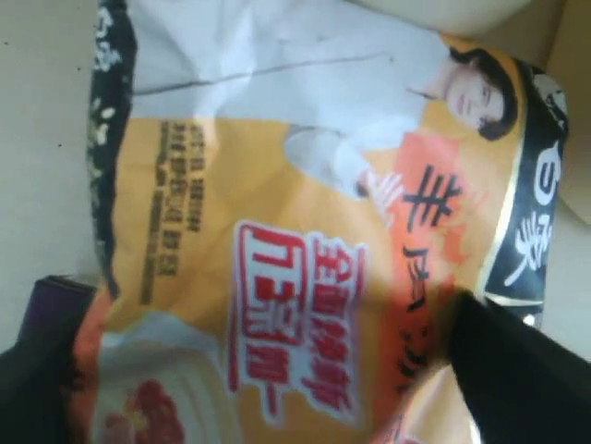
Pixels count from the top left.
How much distance separates the camera from point 108,80, in inches? A rough figure will do. Leave out the unit.
=> 3
How much distance separates the camera from point 36,37, in inches? A rough figure will do. Leave out the unit.
=> 6
How much distance separates the camera from point 186,113, in inches? A rough figure will do. Leave out the unit.
=> 3
How much distance separates the camera from point 523,376, in inches? A rough figure will do. Leave out the unit.
=> 3
